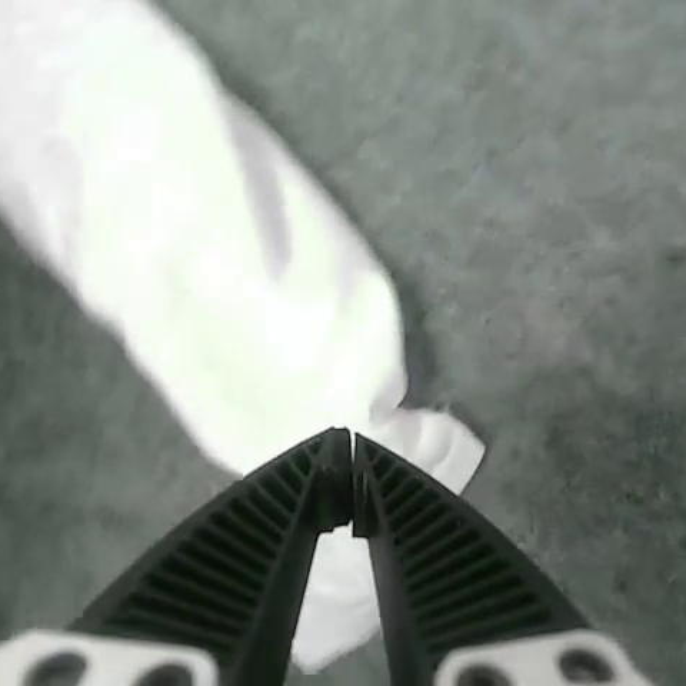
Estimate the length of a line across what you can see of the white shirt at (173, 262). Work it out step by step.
Actual span ≈ 9.8 cm
Endpoints: (107, 326), (289, 152)
Apparent span = sqrt((289 - 107)^2 + (326 - 152)^2) = 252 px
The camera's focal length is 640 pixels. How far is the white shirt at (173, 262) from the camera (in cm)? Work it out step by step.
Depth = focal length * actual span / apparent span = 640 * 9.8 / 252 = 24.9 cm
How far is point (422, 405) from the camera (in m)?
0.25
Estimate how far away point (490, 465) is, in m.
0.25
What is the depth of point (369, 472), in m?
0.12
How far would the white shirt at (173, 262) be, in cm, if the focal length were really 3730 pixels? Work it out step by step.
Depth = focal length * actual span / apparent span = 3730 * 9.8 / 252 = 145.1 cm
